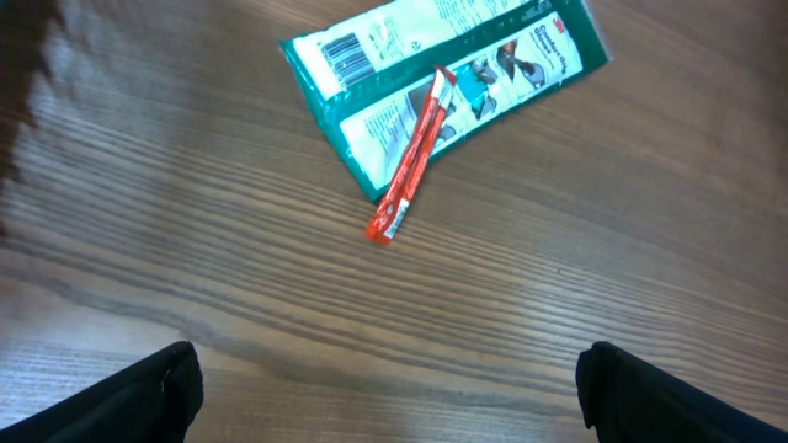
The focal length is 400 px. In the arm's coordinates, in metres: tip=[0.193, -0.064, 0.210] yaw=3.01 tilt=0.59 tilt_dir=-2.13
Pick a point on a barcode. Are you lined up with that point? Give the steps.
Barcode: at (342, 51)
Going straight down, the gripper lands at: (314, 284)
Offset right in the image ≈ 0.014 m
Offset up in the image ≈ 0.181 m
Image right, in the arm's axes = (cos(yaw), sin(yaw)) = (cos(3.01), sin(3.01)) = (-0.991, 0.131)
Image up, in the arm's axes = (-sin(yaw), cos(yaw)) = (-0.131, -0.991)
Move = offset right × image right + offset up × image up = 0.014 × (-0.991, 0.131) + 0.181 × (-0.131, -0.991) = (-0.038, -0.178) m
New position = tip + move = (0.193, -0.064) + (-0.038, -0.178) = (0.155, -0.242) m
Length of the move = √((-0.038)² + (-0.178)²) = 0.182 m
Lined up (within 0.02 m)? 0.182 ≥ 0.02, so no
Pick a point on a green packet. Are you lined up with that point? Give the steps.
Green packet: at (518, 47)
Going straight down, the gripper lands at: (314, 284)
Offset right in the image ≈ 0.174 m
Offset up in the image ≈ 0.212 m
Image right, in the arm's axes = (cos(yaw), sin(yaw)) = (cos(3.01), sin(3.01)) = (-0.991, 0.131)
Image up, in the arm's axes = (-sin(yaw), cos(yaw)) = (-0.131, -0.991)
Move = offset right × image right + offset up × image up = 0.174 × (-0.991, 0.131) + 0.212 × (-0.131, -0.991) = (-0.200, -0.187) m
New position = tip + move = (0.193, -0.064) + (-0.200, -0.187) = (-0.007, -0.251) m
Length of the move = √((-0.200)² + (-0.187)²) = 0.274 m
Lined up (within 0.02 m)? 0.274 ≥ 0.02, so no
